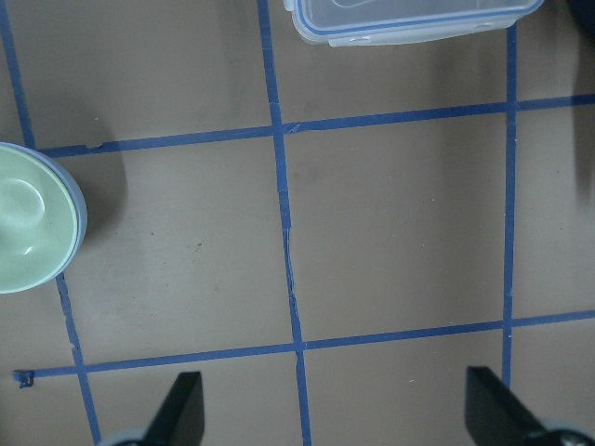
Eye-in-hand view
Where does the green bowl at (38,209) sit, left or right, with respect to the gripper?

left

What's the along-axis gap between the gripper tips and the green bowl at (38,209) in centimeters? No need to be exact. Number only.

27

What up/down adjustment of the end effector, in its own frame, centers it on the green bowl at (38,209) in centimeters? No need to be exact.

4 up

